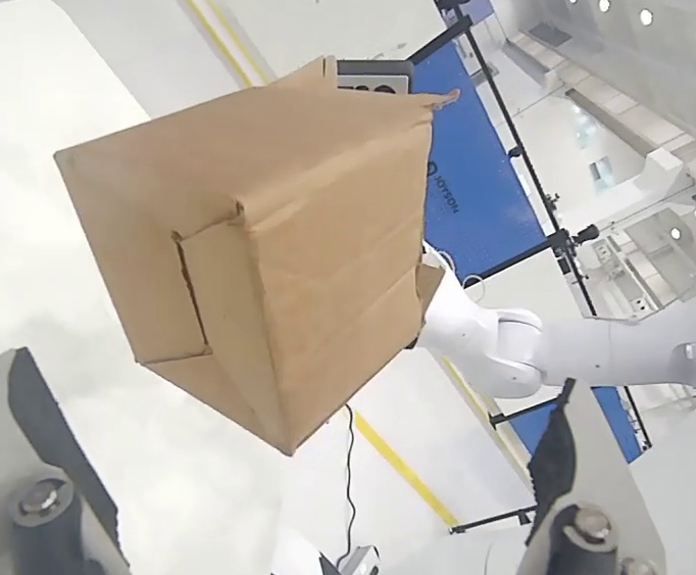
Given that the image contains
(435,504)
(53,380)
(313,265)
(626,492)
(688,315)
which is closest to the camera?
(626,492)

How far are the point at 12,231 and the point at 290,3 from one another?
2884 millimetres

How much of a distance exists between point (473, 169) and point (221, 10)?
5.744ft

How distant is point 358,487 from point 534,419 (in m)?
3.070

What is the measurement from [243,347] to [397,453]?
244.7 centimetres

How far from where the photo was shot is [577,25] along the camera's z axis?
6802 mm

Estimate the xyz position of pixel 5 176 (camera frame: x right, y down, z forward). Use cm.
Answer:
(-31.5, -10.4, 44.3)

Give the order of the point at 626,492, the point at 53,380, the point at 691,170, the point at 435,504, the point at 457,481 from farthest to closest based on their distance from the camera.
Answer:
the point at 691,170 → the point at 457,481 → the point at 435,504 → the point at 53,380 → the point at 626,492

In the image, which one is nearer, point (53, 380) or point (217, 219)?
point (217, 219)

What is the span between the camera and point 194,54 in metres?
2.514

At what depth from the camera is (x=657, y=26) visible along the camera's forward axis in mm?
6004

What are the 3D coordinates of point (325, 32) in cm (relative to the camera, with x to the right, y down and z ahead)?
(-13.2, -142.4, 294.4)

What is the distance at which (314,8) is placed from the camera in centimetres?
288.7

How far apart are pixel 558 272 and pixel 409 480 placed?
6.838 feet

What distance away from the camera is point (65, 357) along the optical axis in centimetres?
40.5

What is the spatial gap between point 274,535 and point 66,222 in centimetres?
40.8

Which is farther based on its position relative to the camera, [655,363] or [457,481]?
[457,481]

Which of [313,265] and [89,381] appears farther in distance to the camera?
[89,381]

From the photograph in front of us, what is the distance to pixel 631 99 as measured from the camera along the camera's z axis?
6601 millimetres

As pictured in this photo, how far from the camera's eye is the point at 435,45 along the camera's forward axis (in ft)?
9.581

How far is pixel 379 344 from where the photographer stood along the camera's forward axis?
16.1cm

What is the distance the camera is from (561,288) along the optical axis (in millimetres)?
3765

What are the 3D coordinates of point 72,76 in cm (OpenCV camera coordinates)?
(-33.1, -25.5, 60.1)
